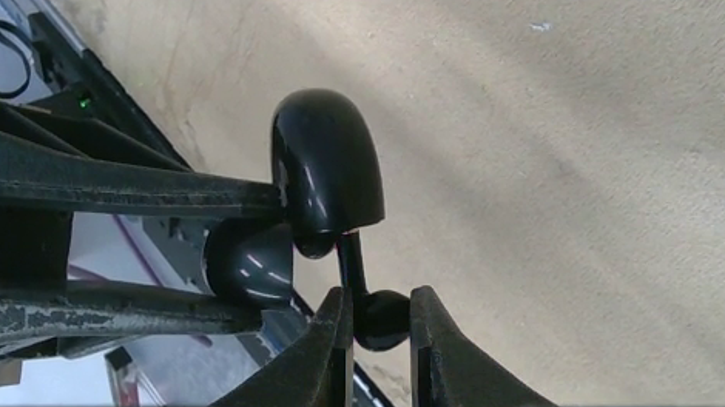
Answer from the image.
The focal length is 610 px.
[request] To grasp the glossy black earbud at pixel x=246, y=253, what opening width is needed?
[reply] 2.0 centimetres
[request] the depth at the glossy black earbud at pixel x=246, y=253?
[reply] 12.8 centimetres
